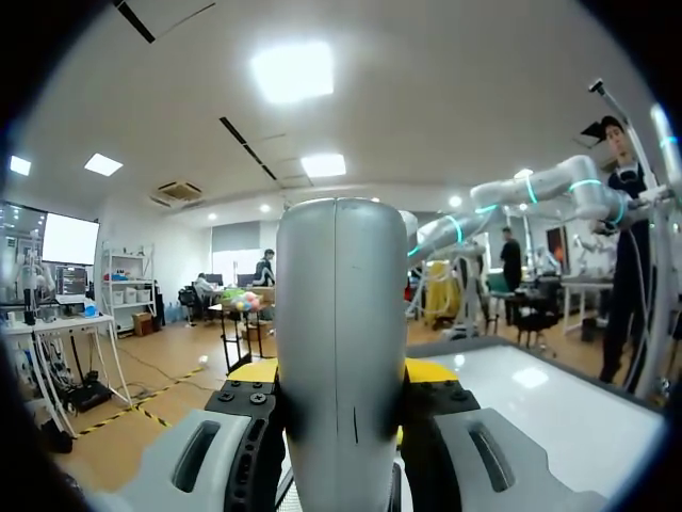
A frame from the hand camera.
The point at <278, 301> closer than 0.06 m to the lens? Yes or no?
No
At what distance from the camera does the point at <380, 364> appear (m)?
0.07
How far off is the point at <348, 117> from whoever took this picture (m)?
2.05
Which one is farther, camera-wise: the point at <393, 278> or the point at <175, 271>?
point at <175, 271>
